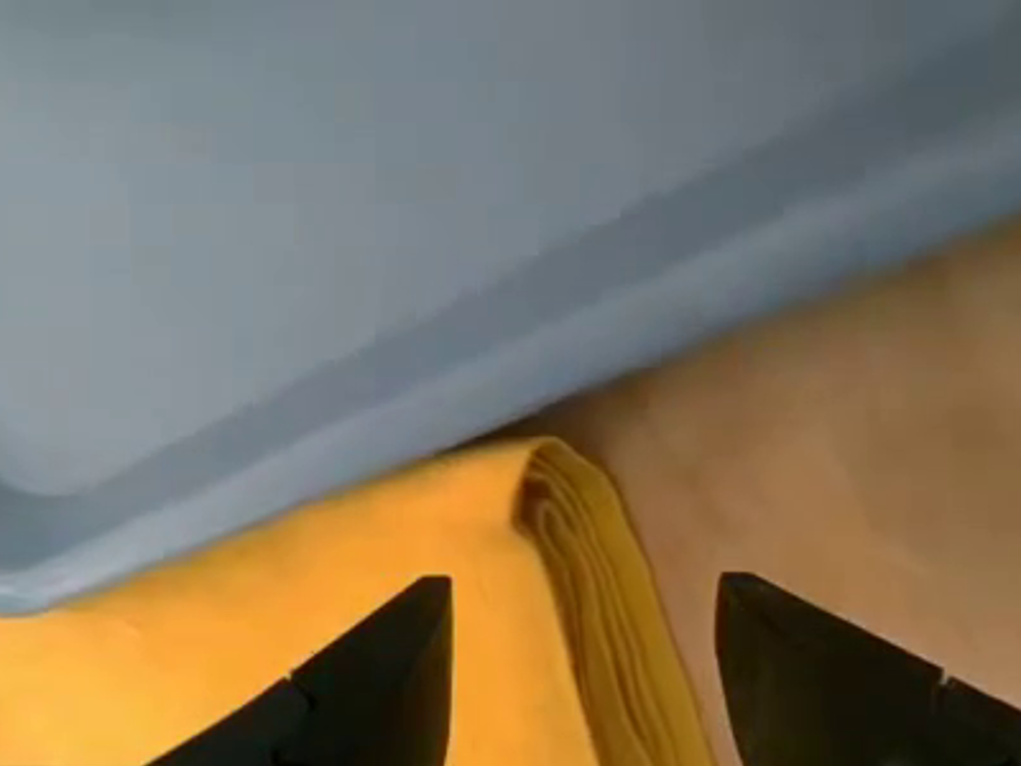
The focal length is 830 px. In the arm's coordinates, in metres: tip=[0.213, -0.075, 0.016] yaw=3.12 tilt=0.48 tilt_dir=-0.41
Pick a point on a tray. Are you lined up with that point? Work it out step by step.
Tray: pixel (167, 254)
Where the gripper would land: (637, 557)
Gap right in the picture ≈ -0.094 m
Gap up in the picture ≈ 0.050 m
Picture right, in the arm's axes = (cos(yaw), sin(yaw)) = (cos(3.12), sin(3.12)) = (-1.000, 0.022)
Picture up, in the arm's axes = (-sin(yaw), cos(yaw)) = (-0.022, -1.000)
Move = gap right * picture right + gap up * picture up = -0.094 * (-1.000, 0.022) + 0.050 * (-0.022, -1.000) = (0.093, -0.052) m
Goal = tip + move = (0.213, -0.075) + (0.093, -0.052) = (0.306, -0.127) m
Length of the move = sqrt(0.093^2 + (-0.052)^2) = 0.107 m
Lined up (within 0.02 m)? 0.107 >= 0.02, so no
